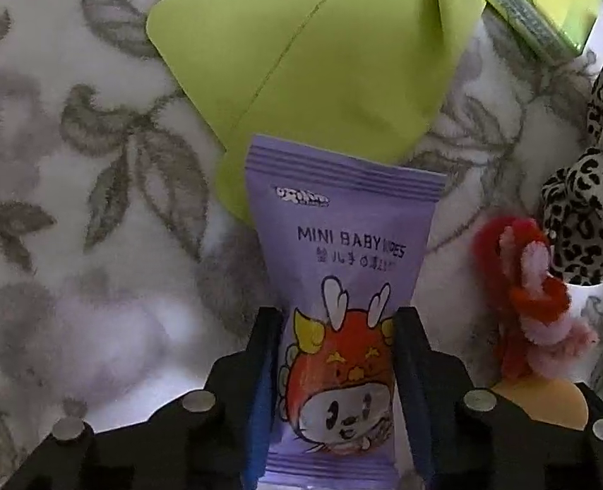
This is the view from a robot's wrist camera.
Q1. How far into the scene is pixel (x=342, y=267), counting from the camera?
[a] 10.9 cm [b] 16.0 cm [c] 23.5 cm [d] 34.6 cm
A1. a

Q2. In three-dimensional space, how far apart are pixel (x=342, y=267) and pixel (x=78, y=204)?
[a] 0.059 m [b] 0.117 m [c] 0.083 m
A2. c

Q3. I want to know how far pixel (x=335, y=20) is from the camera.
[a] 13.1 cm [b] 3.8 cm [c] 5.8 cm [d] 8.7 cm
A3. a

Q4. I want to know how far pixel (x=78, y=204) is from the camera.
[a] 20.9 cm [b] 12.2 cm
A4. b

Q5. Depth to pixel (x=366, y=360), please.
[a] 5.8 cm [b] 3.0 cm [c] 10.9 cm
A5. c

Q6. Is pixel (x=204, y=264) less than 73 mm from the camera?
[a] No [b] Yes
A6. a

